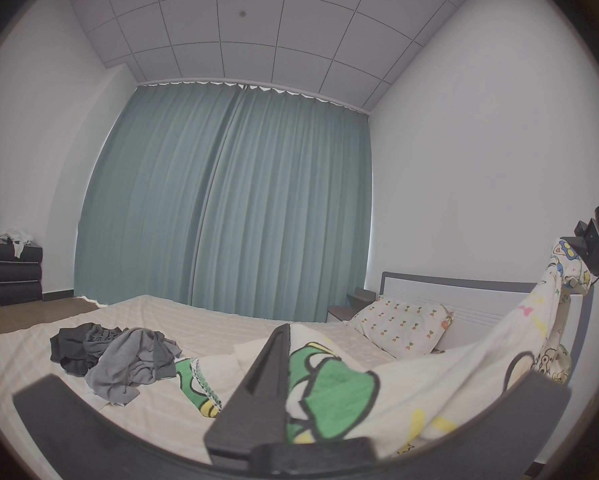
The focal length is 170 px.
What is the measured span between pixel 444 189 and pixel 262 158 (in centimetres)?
157.9

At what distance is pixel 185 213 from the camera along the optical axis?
4.587ft

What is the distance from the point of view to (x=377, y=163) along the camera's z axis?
1.795 metres

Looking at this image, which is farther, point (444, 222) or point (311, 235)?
point (311, 235)

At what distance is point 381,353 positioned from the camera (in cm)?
81.2

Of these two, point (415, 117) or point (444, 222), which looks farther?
point (415, 117)

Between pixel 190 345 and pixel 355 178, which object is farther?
pixel 355 178

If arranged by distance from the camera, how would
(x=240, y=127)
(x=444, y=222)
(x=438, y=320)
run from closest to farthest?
(x=438, y=320) < (x=444, y=222) < (x=240, y=127)

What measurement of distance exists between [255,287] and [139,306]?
3.079 feet

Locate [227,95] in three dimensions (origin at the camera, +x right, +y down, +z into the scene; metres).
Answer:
(-0.847, -1.723, 1.593)

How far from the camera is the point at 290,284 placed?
5.193 ft

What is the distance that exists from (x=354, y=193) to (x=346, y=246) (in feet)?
1.912

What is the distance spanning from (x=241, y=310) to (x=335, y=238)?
1125 millimetres

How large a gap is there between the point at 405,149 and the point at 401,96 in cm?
66.9

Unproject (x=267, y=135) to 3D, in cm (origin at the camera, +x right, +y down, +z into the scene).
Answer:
(-32.7, -111.2, 165.4)

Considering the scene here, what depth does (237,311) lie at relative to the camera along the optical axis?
1446mm

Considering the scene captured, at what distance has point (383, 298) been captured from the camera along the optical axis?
126.2 centimetres

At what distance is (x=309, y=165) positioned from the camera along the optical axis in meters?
1.726

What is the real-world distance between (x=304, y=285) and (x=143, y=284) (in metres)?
1.564

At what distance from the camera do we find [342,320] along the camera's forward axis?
4.567 ft

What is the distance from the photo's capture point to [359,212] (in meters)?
1.806

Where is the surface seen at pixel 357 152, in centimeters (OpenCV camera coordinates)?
(70.2, -103.8, 188.1)

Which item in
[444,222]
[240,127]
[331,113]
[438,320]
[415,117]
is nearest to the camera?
[438,320]
